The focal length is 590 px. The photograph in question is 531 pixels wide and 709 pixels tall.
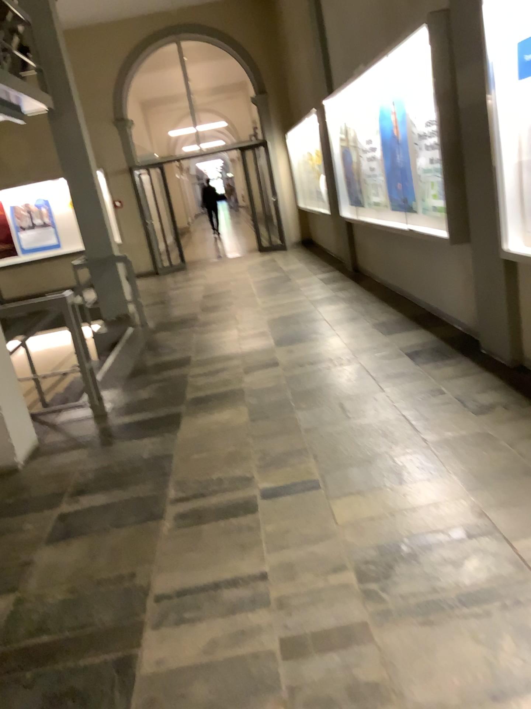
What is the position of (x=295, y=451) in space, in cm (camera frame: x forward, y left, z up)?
(322, -16, -54)

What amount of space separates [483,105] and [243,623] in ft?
9.71

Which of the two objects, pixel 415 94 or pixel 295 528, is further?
pixel 415 94

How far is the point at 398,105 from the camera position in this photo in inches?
189

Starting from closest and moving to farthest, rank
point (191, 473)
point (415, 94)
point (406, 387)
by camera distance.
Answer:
point (191, 473), point (406, 387), point (415, 94)

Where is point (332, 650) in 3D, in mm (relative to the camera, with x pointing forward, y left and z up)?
(1822, -202, -920)

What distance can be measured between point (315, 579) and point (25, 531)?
157 cm

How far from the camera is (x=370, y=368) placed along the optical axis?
14.0 ft

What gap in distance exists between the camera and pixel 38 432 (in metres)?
4.20

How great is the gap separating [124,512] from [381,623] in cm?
148

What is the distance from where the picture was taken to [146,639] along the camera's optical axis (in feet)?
6.63

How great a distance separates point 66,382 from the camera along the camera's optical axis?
16.0ft

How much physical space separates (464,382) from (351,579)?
76.8 inches

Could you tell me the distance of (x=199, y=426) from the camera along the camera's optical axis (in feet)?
12.6

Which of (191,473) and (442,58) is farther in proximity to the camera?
(442,58)

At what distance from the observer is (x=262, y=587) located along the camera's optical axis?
2.17m

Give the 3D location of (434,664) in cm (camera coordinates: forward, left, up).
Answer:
(171, -48, -90)

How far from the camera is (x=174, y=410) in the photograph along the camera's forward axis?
423 centimetres

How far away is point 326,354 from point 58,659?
3147 millimetres

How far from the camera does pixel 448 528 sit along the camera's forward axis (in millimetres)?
2312

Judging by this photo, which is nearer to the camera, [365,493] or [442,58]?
[365,493]

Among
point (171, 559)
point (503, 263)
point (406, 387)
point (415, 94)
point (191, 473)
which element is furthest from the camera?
point (415, 94)

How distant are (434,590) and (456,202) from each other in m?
2.77
